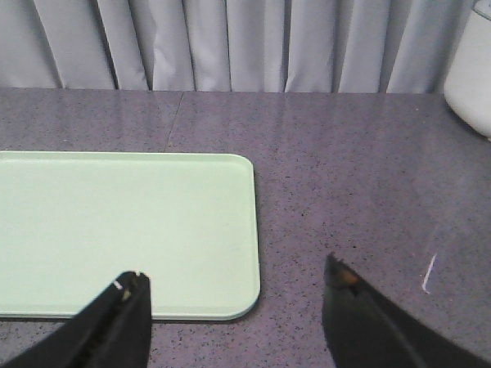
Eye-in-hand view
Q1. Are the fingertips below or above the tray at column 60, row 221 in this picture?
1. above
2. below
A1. 2

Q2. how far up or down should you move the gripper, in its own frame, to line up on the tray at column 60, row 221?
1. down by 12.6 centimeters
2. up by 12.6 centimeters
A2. 1

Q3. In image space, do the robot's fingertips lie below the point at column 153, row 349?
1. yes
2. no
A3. 2

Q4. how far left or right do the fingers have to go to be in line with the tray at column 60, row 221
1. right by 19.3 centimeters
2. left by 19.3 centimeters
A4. 2

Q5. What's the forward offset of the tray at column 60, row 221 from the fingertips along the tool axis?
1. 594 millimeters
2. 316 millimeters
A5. 2

